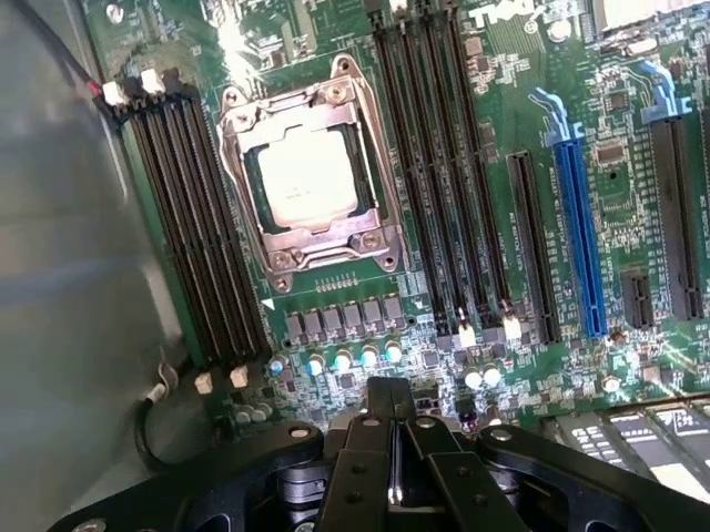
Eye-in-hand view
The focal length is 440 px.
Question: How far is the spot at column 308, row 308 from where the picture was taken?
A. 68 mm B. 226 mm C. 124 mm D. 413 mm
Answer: B

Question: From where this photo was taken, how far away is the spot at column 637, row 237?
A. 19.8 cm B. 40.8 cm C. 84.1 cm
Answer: A

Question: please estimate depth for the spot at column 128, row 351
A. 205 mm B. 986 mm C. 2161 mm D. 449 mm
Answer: A

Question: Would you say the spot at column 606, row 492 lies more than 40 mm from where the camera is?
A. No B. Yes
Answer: B

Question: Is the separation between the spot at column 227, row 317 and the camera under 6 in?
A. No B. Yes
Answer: A

